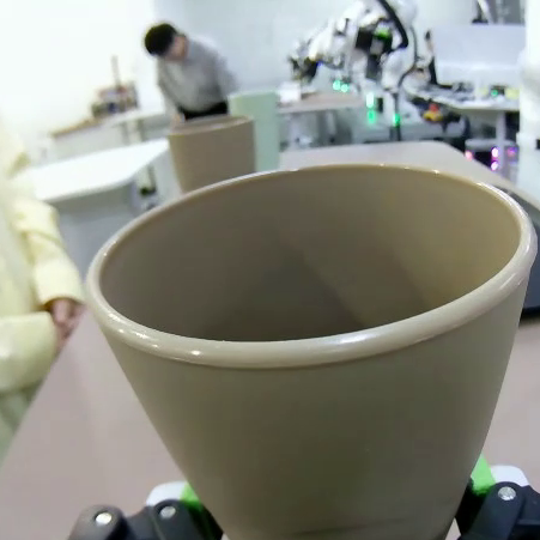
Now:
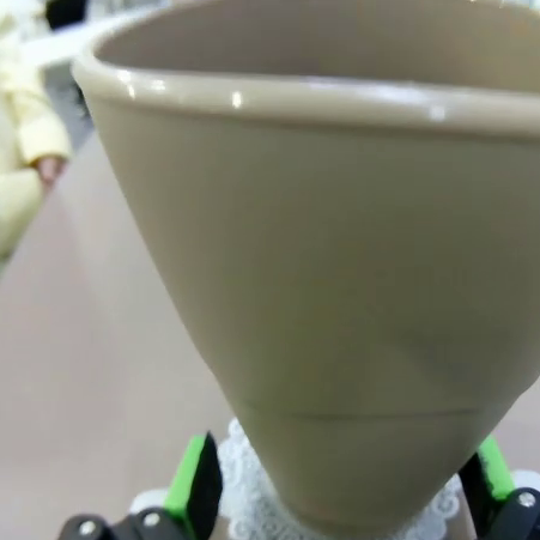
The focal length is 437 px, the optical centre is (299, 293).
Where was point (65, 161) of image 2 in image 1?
[77, 304]
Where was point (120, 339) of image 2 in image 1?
[127, 494]
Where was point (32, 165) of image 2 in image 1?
[46, 307]
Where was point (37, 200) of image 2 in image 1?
[51, 344]
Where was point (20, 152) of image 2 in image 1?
[35, 294]
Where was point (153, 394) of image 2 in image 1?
out of view
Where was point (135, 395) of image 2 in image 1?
out of view
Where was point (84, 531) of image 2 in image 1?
on the gripper
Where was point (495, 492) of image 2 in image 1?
on the gripper
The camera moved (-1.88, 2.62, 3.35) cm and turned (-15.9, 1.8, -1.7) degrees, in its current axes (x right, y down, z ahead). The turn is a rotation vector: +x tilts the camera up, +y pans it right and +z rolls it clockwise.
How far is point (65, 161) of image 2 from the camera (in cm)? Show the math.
Same point in image 1: (77, 304)
Lens distortion: too large to triangulate
Depth ≈ 48.2 cm
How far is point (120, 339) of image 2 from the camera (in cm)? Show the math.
Same point in image 1: (127, 494)
Lens distortion: too large to triangulate
Depth ≈ 21.1 cm
